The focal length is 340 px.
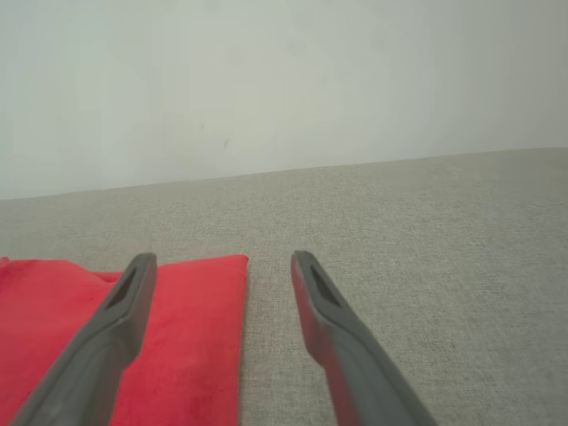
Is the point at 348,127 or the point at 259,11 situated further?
the point at 348,127

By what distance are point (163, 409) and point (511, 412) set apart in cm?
16.2

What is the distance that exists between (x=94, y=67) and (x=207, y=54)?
183 millimetres

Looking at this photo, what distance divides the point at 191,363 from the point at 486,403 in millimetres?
143

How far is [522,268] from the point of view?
0.781 ft

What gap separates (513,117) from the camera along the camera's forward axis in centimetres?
55.3

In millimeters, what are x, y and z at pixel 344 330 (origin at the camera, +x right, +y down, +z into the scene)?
(14, 28, 81)

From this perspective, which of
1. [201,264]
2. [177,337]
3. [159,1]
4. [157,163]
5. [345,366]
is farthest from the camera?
[157,163]

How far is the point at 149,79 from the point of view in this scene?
529mm

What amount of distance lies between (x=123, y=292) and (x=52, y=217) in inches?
13.98

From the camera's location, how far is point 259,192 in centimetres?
37.0

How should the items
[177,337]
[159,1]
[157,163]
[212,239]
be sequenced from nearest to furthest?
[177,337] → [212,239] → [159,1] → [157,163]

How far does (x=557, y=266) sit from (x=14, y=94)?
73.9 cm

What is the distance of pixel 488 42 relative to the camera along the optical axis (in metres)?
0.509

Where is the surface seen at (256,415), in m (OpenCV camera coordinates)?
(-0.013, 0.102, 0.160)

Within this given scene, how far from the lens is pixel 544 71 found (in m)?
0.524

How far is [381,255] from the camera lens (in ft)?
0.842

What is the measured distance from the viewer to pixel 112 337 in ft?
0.237

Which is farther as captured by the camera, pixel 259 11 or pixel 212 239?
pixel 259 11

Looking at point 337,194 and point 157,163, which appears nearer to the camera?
point 337,194

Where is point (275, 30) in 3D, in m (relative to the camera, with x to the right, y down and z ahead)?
(-0.014, -0.253, 0.502)

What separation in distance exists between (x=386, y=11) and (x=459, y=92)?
0.155 metres

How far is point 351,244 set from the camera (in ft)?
0.884
